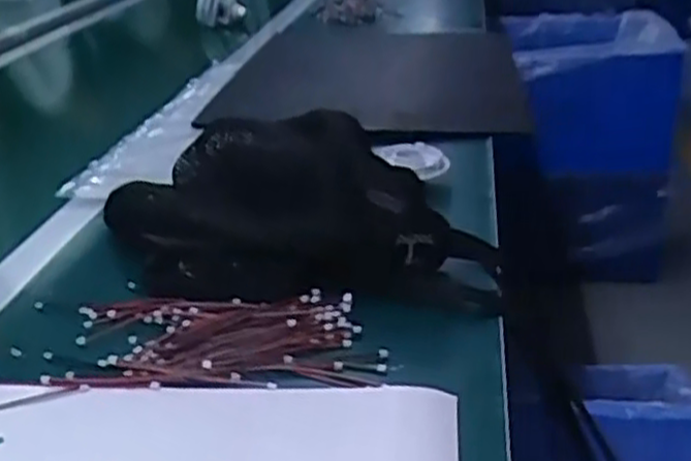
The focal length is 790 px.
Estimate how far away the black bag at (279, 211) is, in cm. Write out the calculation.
Edges: (107, 226), (497, 251)
True span ≈ 27.4 cm
Span in the image = √((497 - 107)² + (251 - 226)²) = 391 px
Depth = focal length · true span / span in the image = 790 · 27.4 / 391 = 55.4 cm
